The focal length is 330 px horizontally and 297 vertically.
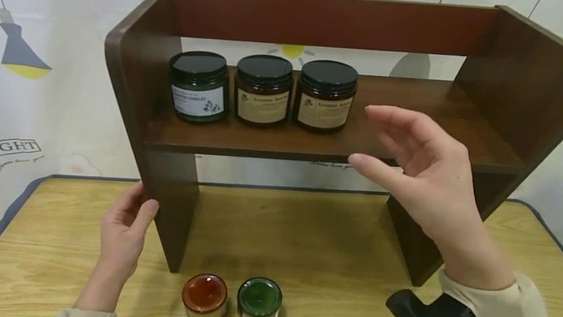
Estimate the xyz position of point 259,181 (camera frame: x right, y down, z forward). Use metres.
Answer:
(-0.045, 0.051, 0.660)

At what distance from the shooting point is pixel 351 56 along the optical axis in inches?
20.23

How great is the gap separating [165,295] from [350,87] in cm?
41.3

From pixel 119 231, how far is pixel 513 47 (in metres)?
0.490

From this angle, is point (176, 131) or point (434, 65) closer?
point (176, 131)

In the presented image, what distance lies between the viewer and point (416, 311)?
28.0 centimetres

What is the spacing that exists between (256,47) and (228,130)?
20.3 centimetres

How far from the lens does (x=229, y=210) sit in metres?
0.636

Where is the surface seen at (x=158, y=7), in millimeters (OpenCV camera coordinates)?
(-127, -172, 349)

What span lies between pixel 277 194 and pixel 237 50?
0.309m

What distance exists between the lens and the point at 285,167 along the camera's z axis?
2.133 ft

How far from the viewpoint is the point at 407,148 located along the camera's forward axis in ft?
1.015

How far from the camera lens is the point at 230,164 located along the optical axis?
0.644 m

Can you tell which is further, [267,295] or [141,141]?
[267,295]

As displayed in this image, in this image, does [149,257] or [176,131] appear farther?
[149,257]

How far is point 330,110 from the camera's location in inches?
13.34

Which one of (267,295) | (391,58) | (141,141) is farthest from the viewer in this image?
(391,58)

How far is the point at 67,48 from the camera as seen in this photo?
0.481m

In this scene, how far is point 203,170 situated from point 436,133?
475mm

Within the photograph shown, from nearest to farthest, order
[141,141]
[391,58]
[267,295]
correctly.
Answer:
[141,141] → [267,295] → [391,58]

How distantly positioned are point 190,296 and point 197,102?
283 mm

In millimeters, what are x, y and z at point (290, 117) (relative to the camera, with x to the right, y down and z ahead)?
(10, -51, 385)

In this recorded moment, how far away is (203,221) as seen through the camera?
611 mm
